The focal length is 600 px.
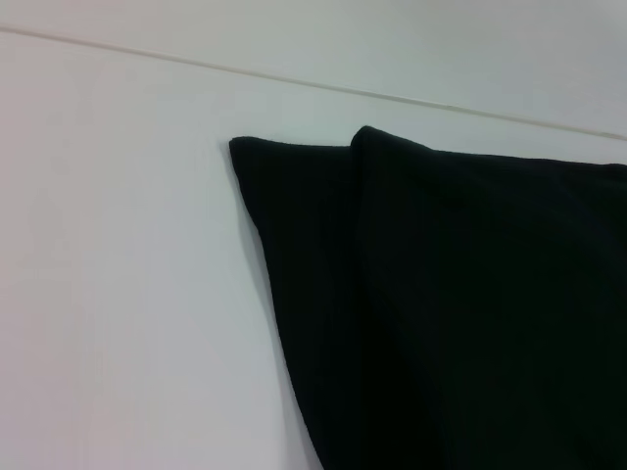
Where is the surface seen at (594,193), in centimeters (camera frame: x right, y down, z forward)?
(17.4, -2.7, 36.6)

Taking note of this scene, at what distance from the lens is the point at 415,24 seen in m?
0.45

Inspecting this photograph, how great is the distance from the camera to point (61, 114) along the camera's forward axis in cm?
26.6

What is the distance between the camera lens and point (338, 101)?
13.78 inches

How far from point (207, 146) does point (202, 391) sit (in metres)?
0.12

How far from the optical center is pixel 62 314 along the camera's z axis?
0.21 meters

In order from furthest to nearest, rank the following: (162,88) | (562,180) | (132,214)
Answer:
(562,180), (162,88), (132,214)

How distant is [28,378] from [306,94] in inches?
8.52

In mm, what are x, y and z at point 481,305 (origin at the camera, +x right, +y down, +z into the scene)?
(76, 29, 262)

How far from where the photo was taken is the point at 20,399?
18.6cm

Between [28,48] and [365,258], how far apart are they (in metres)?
0.19

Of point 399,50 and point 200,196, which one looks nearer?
point 200,196

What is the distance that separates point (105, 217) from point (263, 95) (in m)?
0.13

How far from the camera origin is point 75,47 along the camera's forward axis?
297 millimetres

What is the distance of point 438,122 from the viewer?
1.231 feet

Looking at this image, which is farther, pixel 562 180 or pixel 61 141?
pixel 562 180

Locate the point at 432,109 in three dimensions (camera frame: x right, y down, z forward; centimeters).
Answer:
(8.0, -8.3, 38.3)

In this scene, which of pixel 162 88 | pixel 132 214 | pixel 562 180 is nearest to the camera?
pixel 132 214

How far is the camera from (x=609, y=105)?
0.48 meters

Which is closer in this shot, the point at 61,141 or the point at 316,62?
the point at 61,141

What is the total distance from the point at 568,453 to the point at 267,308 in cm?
12.9

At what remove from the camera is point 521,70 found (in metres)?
0.47

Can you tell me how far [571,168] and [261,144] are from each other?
0.21 m
